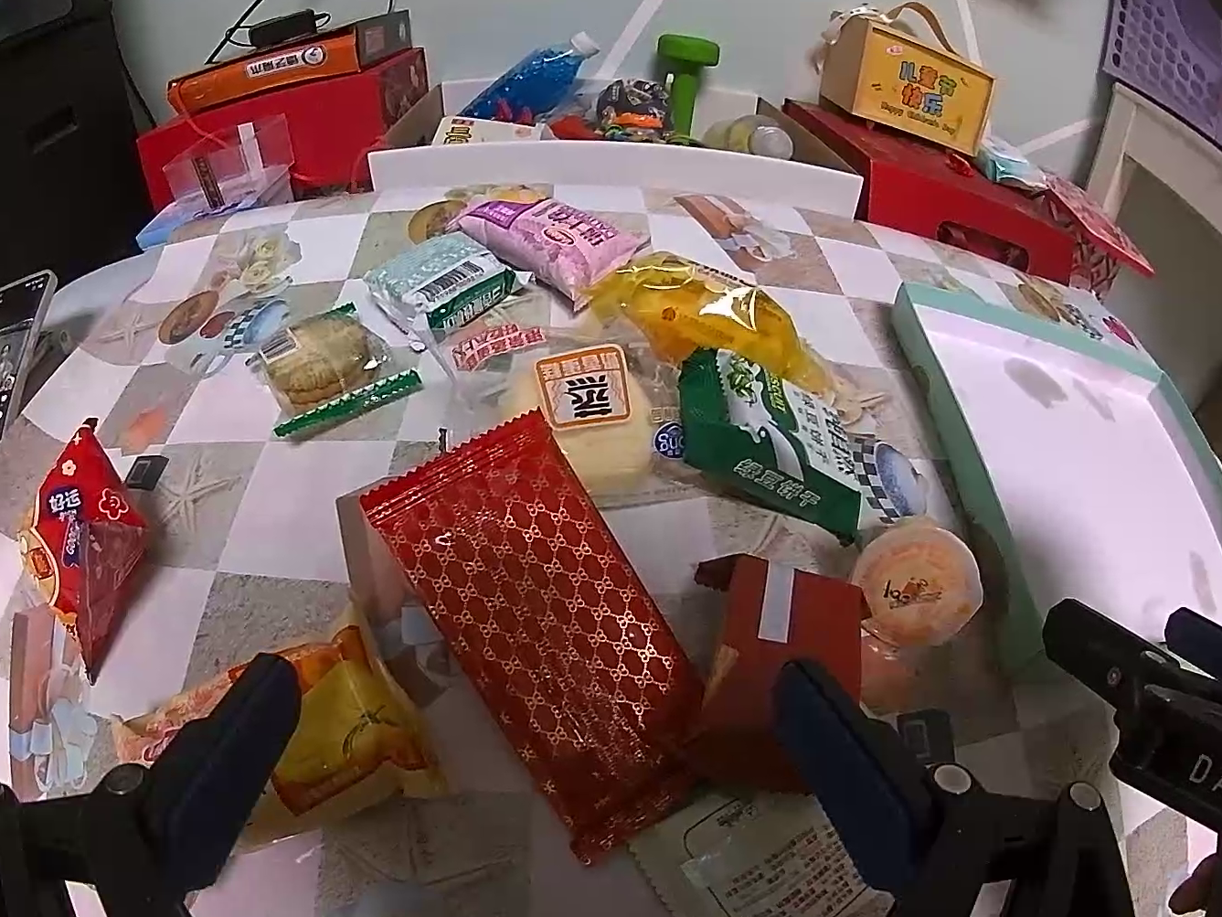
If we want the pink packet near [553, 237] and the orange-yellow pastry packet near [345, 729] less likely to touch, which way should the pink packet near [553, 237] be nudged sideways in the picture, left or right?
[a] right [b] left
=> [a]
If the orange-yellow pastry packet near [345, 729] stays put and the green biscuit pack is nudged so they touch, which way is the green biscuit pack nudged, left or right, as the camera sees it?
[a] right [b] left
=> [b]
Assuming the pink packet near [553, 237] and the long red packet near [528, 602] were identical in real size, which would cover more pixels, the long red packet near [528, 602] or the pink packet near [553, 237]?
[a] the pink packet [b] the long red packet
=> [b]
